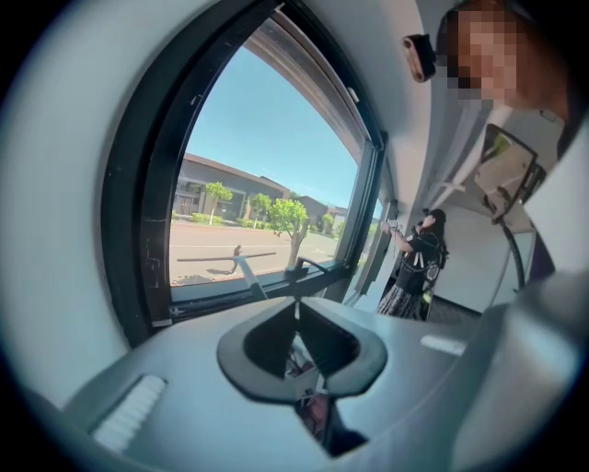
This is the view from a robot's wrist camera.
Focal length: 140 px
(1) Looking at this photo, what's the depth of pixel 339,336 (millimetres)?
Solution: 65 millimetres
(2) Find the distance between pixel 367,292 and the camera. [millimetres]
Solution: 2203 millimetres
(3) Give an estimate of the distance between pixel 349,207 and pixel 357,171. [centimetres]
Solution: 22.0 centimetres
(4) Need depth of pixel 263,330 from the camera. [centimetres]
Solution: 6.9 centimetres
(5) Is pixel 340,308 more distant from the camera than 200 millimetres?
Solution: No
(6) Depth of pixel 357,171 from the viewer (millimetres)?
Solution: 711 millimetres
